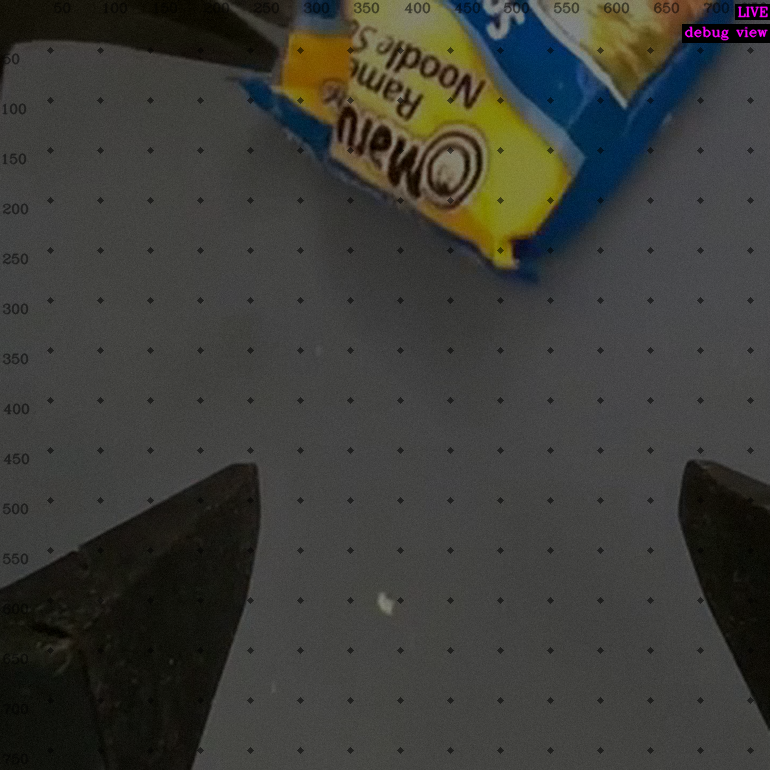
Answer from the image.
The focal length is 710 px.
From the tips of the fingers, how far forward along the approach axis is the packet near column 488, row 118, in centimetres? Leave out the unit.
9.0
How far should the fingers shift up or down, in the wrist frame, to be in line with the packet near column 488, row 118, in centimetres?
5.6 up
